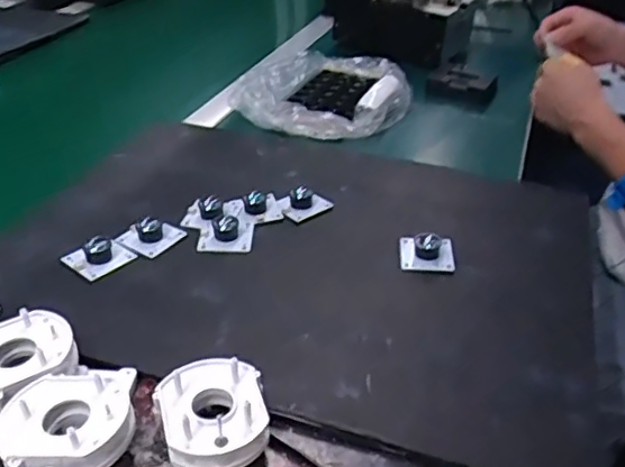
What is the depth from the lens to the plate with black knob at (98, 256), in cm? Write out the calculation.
Edges: (60, 260), (137, 255)
Real span across the view ≈ 6.2 cm
Span in the image = sqrt((137 - 60)^2 + (260 - 255)^2) = 77 px
Focal length ≈ 650 px
Depth = focal length * real span / span in the image = 650 * 6.2 / 77 = 52.3 cm
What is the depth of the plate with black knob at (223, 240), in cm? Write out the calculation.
Edges: (200, 232), (253, 235)
Real span across the view ≈ 4.5 cm
Span in the image = sqrt((253 - 200)^2 + (235 - 232)^2) = 53 px
Depth = focal length * real span / span in the image = 650 * 4.5 / 53 = 55.2 cm
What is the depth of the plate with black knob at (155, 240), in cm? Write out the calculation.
Edges: (114, 240), (187, 234)
Real span across the view ≈ 6.1 cm
Span in the image = sqrt((187 - 114)^2 + (240 - 234)^2) = 73 px
Depth = focal length * real span / span in the image = 650 * 6.1 / 73 = 54.3 cm
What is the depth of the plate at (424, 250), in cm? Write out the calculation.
Edges: (398, 252), (453, 252)
Real span across the view ≈ 4.5 cm
Span in the image = 453 - 398 = 55 px
Depth = focal length * real span / span in the image = 650 * 4.5 / 55 = 53.2 cm
